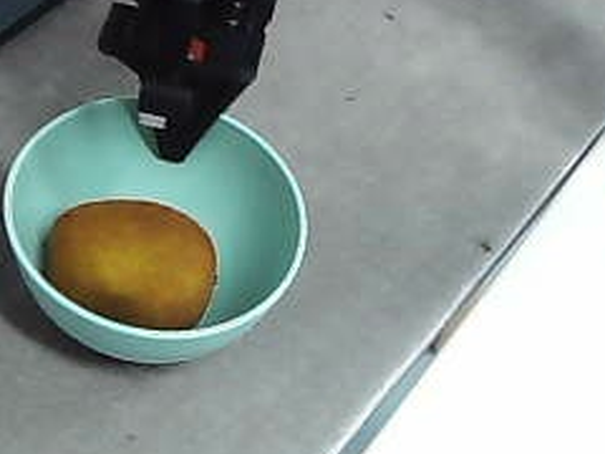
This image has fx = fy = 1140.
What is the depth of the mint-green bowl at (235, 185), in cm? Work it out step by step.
Real span ≈ 12.1 cm
Edges: (3, 209), (302, 260)
Span in pixels = √((302 − 3)² + (260 − 209)²) = 303 px
Depth = focal length × real span / span in pixels = 1140 × 12.1 / 303 = 45.5 cm
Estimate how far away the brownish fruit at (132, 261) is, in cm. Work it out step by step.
Real span ≈ 7.0 cm
Edges: (48, 242), (215, 280)
Span in pixels = √((215 − 48)² + (280 − 242)²) = 171 px
Depth = focal length × real span / span in pixels = 1140 × 7.0 / 171 = 46.7 cm
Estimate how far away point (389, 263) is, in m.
0.533
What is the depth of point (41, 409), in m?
0.456
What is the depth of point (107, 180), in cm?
50.5
